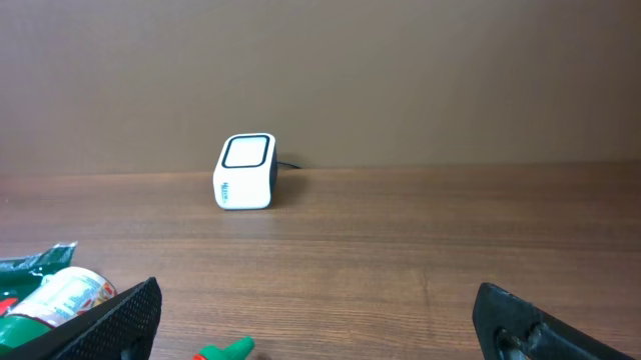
the teal packet less than 70 centimetres from the end effector fingertips
(A) Yes
(B) No
(A) Yes
